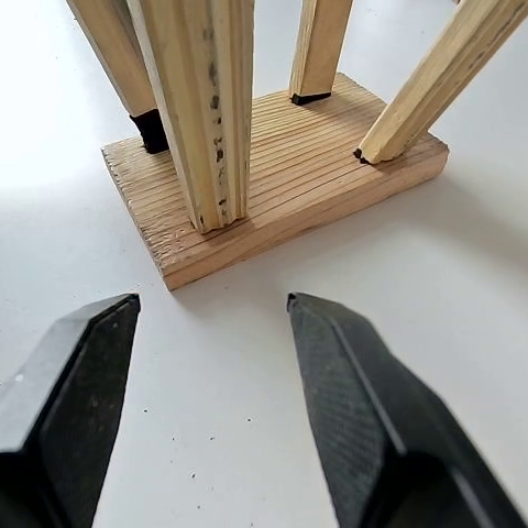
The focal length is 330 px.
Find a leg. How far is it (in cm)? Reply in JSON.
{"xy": [480, 26], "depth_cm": 15.1}
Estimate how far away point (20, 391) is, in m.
0.06
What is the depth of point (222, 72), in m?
0.13
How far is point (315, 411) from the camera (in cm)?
8.1
